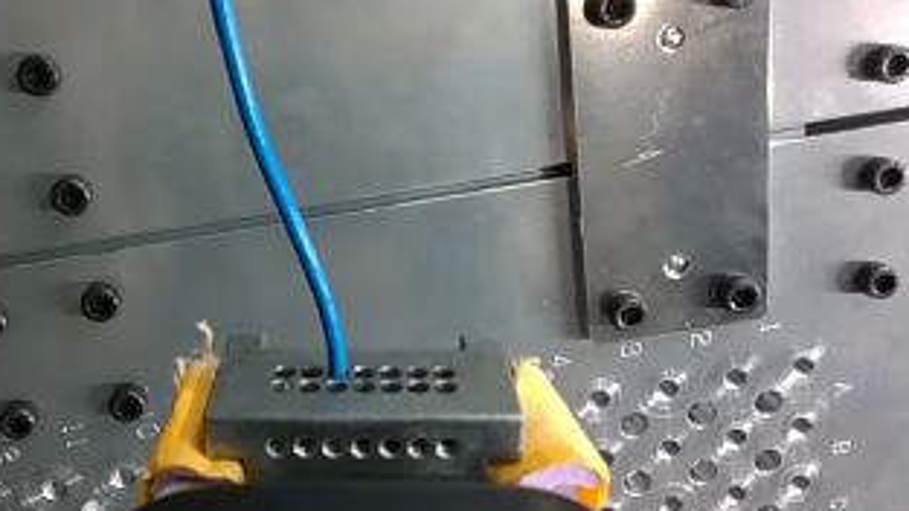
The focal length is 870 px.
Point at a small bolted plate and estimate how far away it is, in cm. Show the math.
Pixel: (669, 71)
Opposite edges: (572, 148), (769, 134)
Apparent span = sqrt((769 - 572)^2 + (148 - 134)^2) = 197 px
Actual span ≈ 5.0 cm
Distance = focal length * actual span / apparent span = 870 * 5.0 / 197 = 22.1 cm
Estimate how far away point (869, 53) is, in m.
0.225
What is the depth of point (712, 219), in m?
0.232
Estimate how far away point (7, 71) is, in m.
0.214
